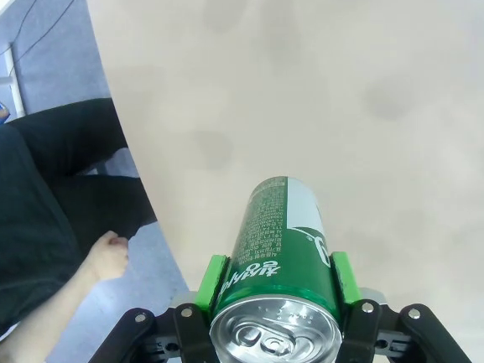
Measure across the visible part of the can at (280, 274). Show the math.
Physical size ≈ 4.4 cm
Opposite edges: (224, 278), (330, 272)
Size in pixels = sqrt((330 - 224)^2 + (278 - 272)^2) = 106 px
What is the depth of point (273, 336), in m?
0.10
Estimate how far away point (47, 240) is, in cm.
40.9
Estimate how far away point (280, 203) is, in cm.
16.2
